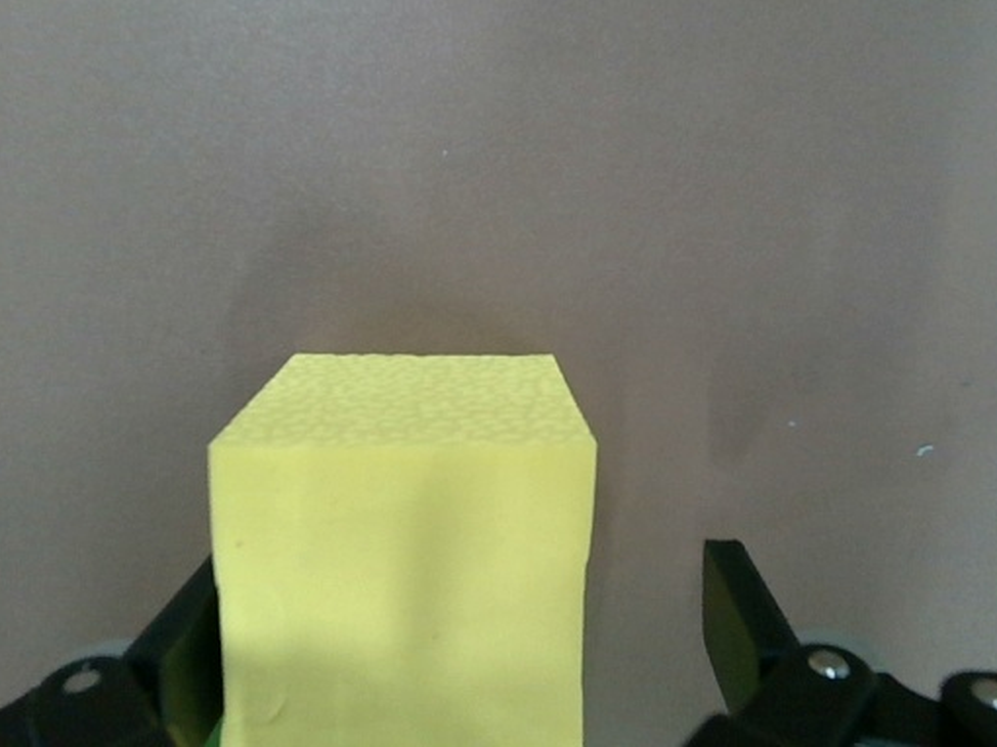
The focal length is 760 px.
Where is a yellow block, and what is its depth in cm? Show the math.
Pixel: (405, 497)
Endpoints: (214, 551), (587, 551)
Span in the image = 587 - 214 = 373 px
True span: about 5.4 cm
Distance = focal length * true span / span in the image = 760 * 5.4 / 373 = 11.0 cm
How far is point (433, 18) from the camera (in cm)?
16.5
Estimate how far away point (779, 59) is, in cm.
17.1
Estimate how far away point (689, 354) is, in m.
0.18
